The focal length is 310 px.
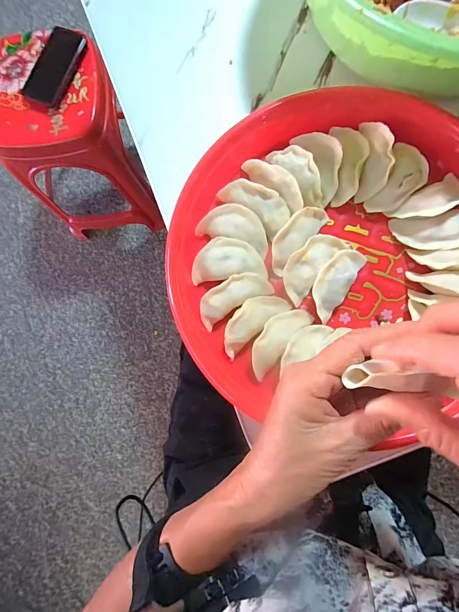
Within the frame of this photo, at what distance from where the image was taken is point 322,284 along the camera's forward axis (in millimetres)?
280

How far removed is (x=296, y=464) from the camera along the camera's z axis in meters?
0.180

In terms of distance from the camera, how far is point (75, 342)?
3.271 ft

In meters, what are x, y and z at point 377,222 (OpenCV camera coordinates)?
(0.146, -0.082, 0.307)

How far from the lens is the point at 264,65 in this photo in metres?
0.329

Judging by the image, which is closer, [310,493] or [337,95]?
[310,493]

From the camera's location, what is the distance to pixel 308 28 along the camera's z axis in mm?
328

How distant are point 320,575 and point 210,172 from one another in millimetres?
342

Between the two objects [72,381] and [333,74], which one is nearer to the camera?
[333,74]

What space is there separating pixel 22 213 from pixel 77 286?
30.4cm

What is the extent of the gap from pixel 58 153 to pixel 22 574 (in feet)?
3.861

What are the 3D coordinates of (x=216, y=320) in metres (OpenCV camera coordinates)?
(-0.012, 0.014, 0.297)

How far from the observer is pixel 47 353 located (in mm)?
995

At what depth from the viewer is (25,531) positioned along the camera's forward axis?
3.074 feet

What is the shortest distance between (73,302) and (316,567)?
3.268 feet

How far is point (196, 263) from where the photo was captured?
29.8cm

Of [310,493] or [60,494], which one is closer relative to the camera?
[310,493]

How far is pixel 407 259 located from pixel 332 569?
0.874 ft

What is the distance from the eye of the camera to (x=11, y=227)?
3.383ft

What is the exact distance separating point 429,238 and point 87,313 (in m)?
0.965

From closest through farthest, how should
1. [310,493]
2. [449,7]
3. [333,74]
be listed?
1. [310,493]
2. [449,7]
3. [333,74]

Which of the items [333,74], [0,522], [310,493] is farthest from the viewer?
[0,522]

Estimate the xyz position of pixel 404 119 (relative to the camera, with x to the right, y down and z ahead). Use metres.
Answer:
(0.166, -0.178, 0.296)
